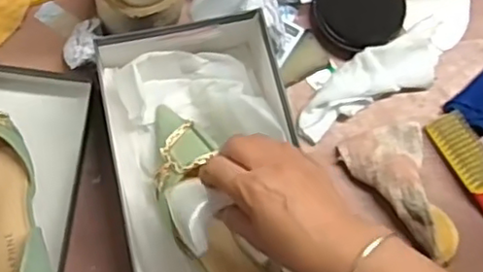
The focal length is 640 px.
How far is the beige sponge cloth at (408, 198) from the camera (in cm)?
60.6
